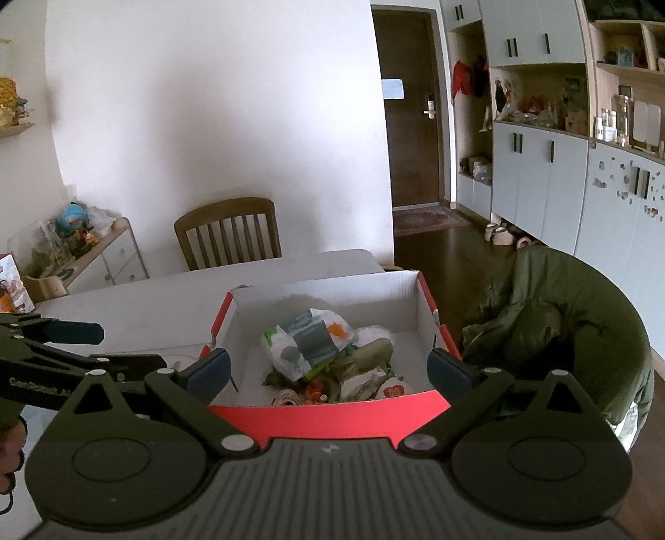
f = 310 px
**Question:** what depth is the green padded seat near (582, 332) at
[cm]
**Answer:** 44.6 cm

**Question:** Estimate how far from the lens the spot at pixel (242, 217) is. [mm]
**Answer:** 1265 mm

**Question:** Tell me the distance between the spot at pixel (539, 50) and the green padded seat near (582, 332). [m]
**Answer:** 1.881 m

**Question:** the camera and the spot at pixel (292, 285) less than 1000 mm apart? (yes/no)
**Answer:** yes

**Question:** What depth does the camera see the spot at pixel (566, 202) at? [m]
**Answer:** 1.462 m

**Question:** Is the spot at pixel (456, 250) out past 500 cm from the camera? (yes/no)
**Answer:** no

